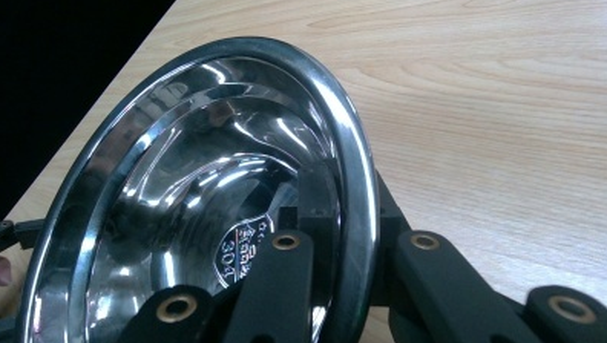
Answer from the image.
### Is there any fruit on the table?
No, none is visible.

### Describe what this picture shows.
Black gripper fingers hold the rim of a shiny, tilted metal bowl over a light wood-grain table, with a dark area at the upper left.

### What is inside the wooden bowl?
The bowl is shiny metal, not wood, and it has no contents that can be seen apart from a gripper finger reaching in.

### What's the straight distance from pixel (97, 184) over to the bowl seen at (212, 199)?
5.9 cm

